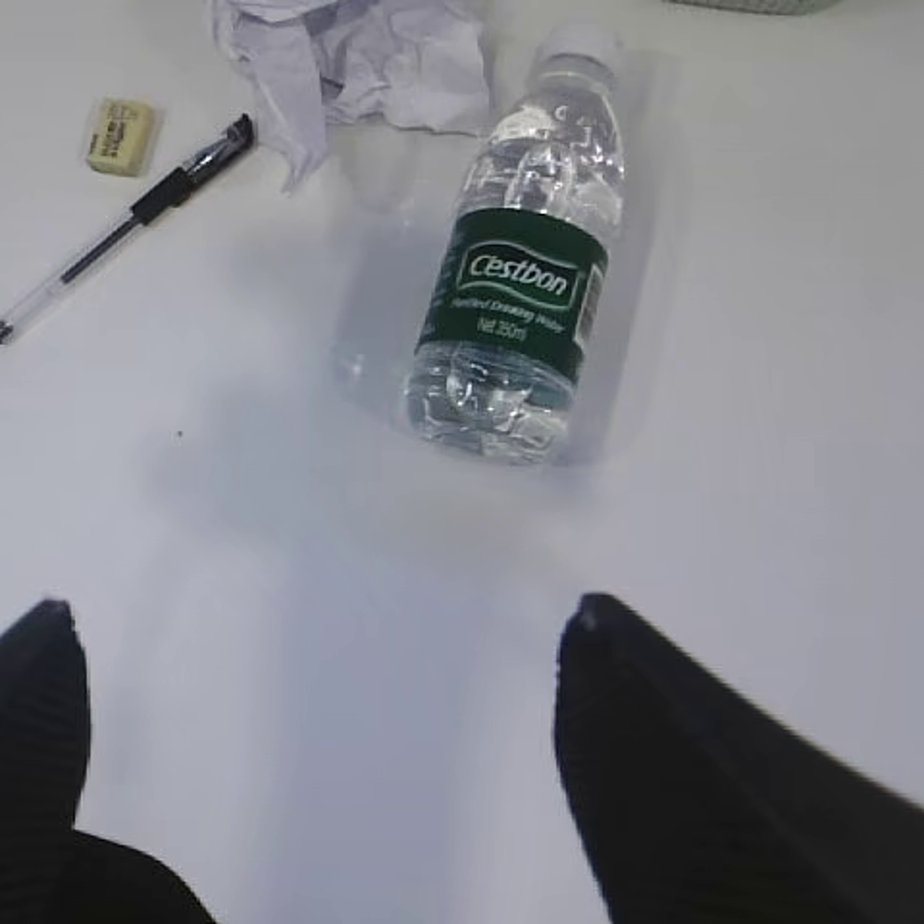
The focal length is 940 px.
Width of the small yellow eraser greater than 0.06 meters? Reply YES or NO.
NO
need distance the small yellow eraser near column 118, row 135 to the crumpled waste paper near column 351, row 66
0.109 meters
